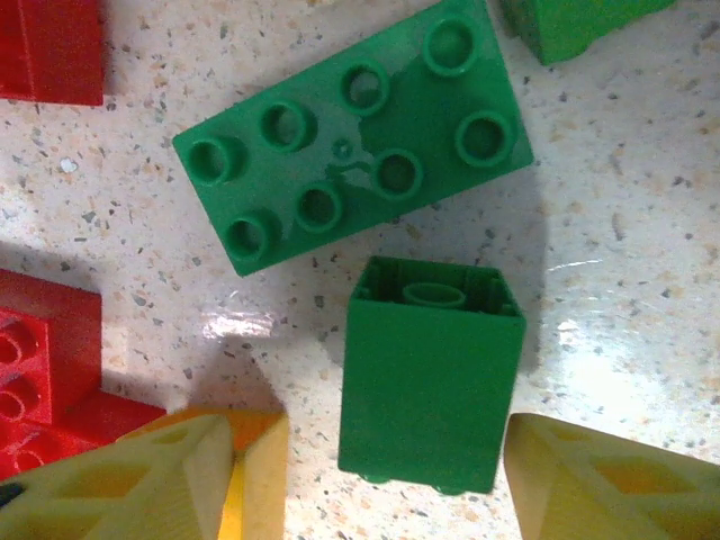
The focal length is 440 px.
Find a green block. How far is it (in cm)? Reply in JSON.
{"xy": [433, 371], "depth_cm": 8.2}
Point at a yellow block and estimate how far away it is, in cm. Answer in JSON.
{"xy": [257, 473], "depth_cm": 10.8}
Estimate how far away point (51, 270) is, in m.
0.12
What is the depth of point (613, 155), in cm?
9.3
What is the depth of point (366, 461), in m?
0.09
